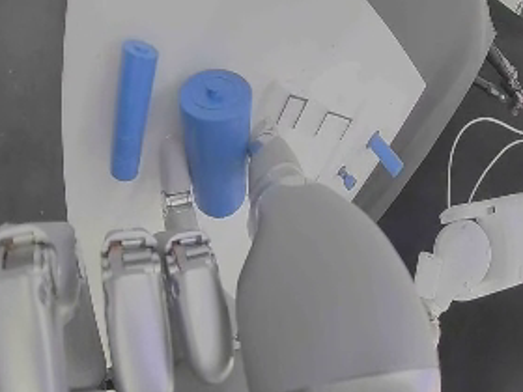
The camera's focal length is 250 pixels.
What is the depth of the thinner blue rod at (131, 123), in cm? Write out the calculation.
True size ≈ 5.1 cm
Edges: (125, 180), (140, 41)
Size in pixels = √((140 − 125)² + (180 − 41)²) = 140 px
Depth = focal length × true size / size in pixels = 250 × 5.1 / 140 = 9.1 cm
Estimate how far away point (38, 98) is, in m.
0.08
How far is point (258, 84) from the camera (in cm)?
13.8
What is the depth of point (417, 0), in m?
0.17
